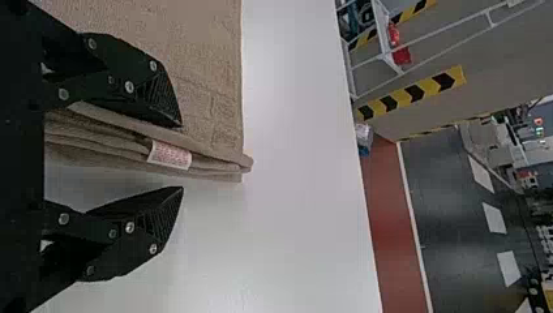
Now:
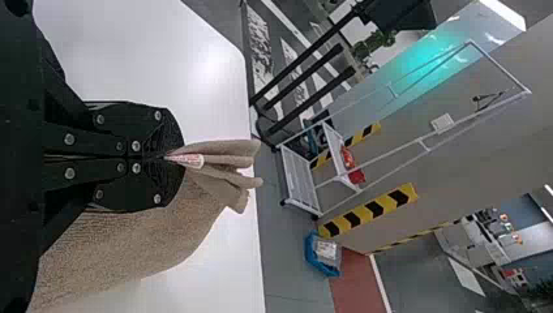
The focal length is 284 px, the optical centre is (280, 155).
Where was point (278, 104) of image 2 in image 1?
out of view
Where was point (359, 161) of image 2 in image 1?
[407, 38]
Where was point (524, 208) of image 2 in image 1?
out of view
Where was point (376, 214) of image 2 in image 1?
[415, 98]
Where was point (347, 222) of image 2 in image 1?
[383, 106]
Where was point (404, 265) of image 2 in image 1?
[427, 156]
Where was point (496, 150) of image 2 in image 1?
out of view
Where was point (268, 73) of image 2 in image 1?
out of view
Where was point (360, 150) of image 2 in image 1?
[409, 28]
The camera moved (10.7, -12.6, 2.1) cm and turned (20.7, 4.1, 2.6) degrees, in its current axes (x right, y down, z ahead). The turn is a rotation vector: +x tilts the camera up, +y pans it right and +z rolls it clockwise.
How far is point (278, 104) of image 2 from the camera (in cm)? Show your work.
In image 1: out of view, so can't triangulate
Depth: about 295.6 cm
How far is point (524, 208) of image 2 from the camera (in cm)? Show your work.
In image 1: out of view, so can't triangulate
Depth: about 1073.0 cm
